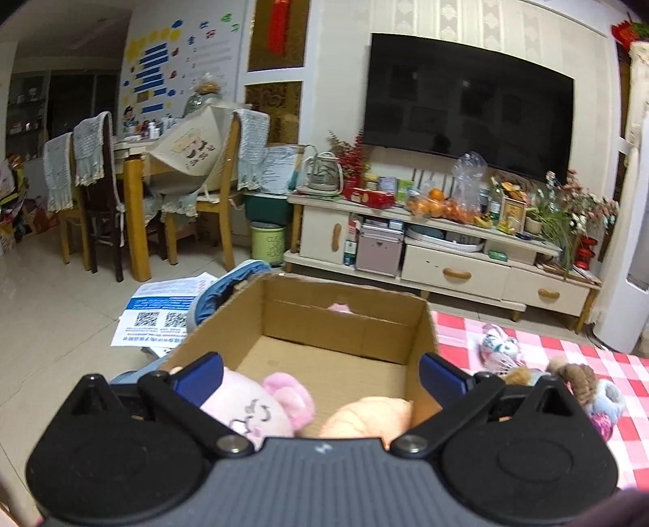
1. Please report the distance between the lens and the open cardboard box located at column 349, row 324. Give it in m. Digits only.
0.366
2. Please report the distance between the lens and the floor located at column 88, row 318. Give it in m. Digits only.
1.055
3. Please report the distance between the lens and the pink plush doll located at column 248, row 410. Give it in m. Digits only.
0.188
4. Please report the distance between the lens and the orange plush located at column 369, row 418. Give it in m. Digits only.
0.213
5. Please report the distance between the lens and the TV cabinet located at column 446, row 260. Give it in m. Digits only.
1.313
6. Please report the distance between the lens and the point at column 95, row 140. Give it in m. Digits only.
0.957
